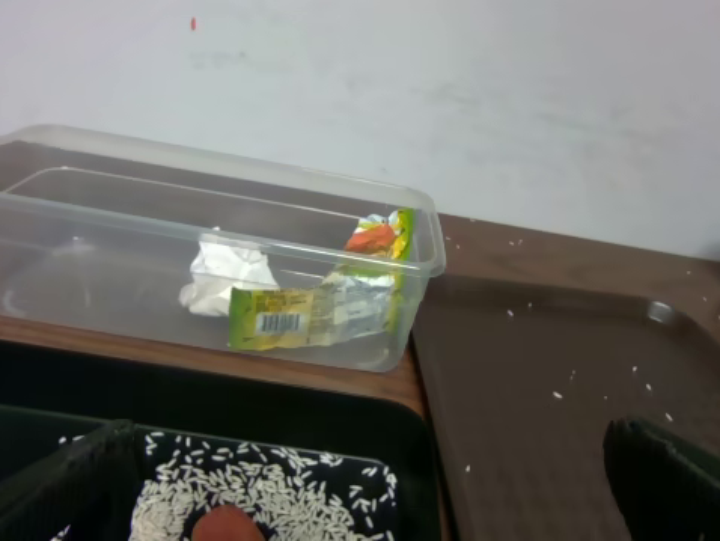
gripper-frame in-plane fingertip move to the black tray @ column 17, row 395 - left by 20.2 centimeters, down by 11.0 centimeters
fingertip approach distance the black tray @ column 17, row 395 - 14.2 centimeters
